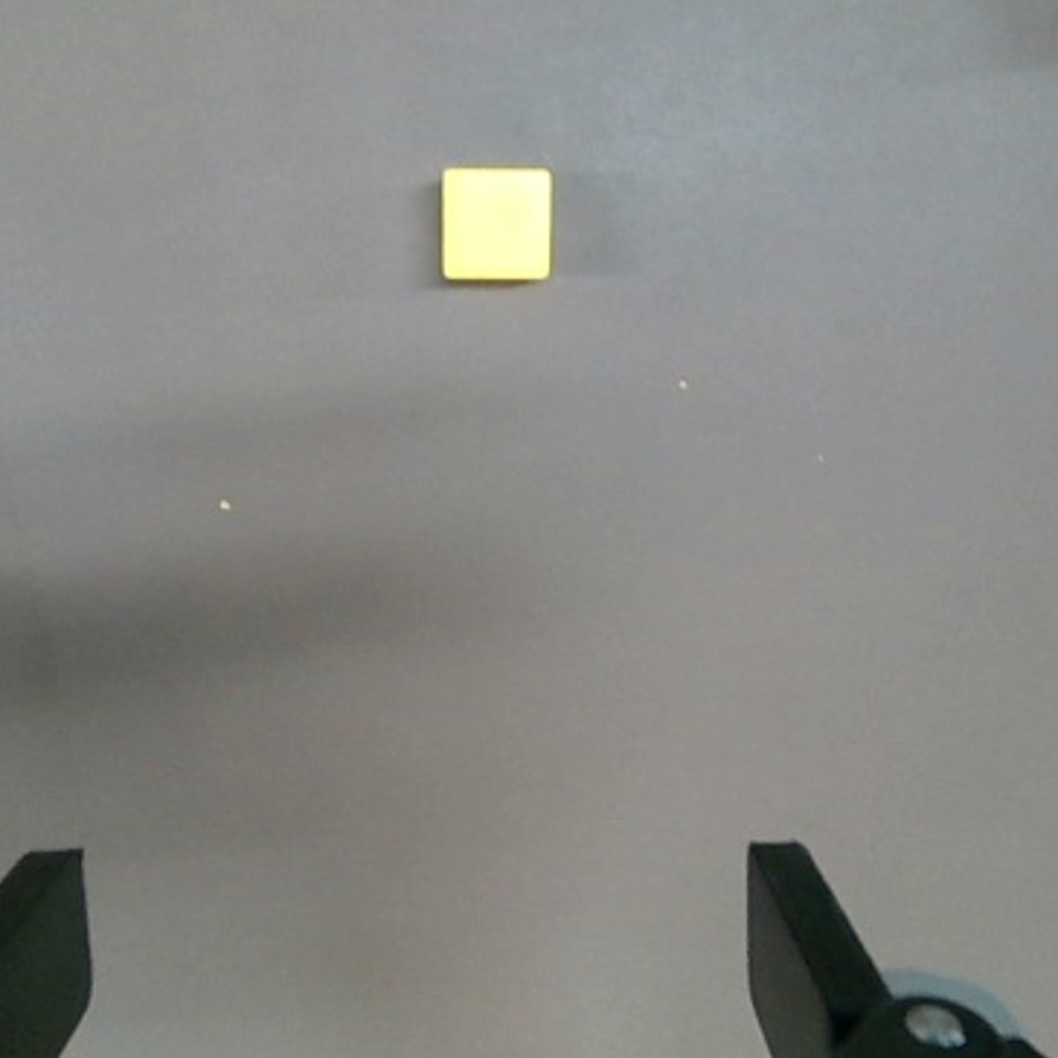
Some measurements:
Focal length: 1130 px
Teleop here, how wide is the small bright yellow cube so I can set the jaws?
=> approximately 5.0 cm
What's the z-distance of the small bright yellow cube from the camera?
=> approximately 51.8 cm
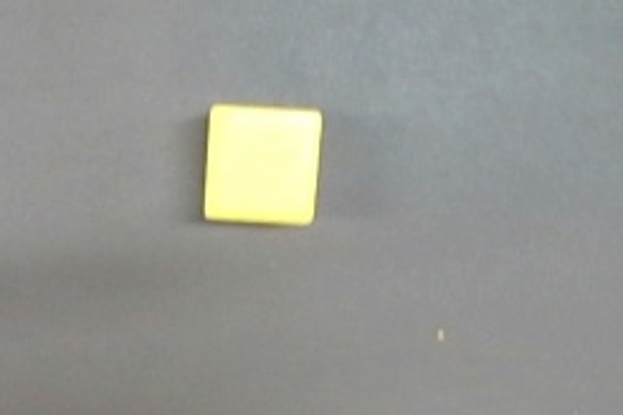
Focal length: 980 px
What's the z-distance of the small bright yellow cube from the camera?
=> approximately 43.2 cm
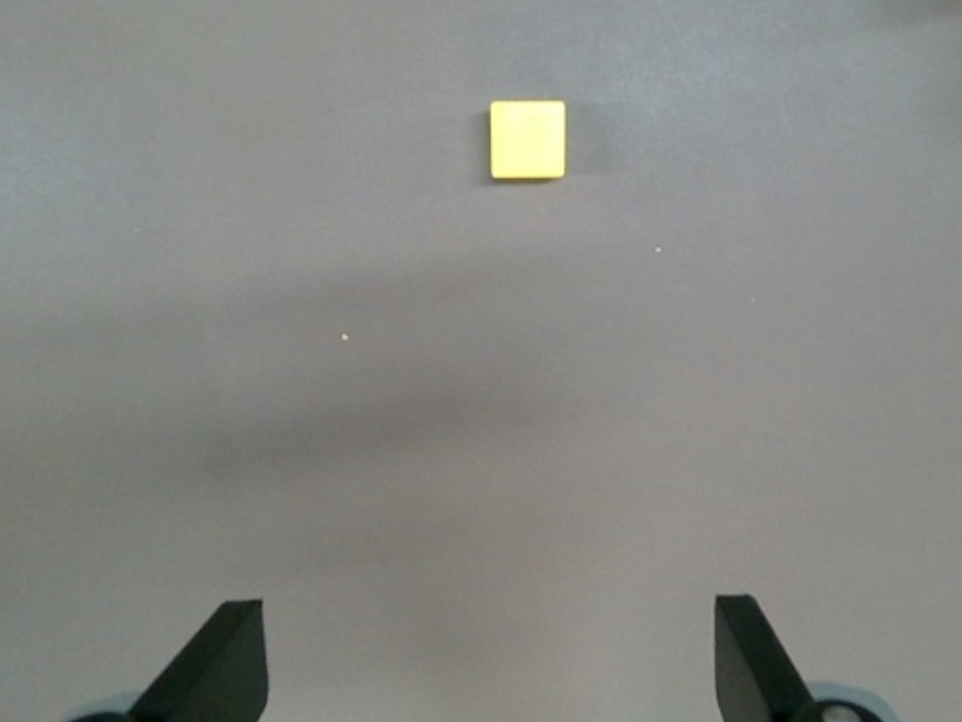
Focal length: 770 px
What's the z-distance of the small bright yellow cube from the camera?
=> approximately 50.9 cm
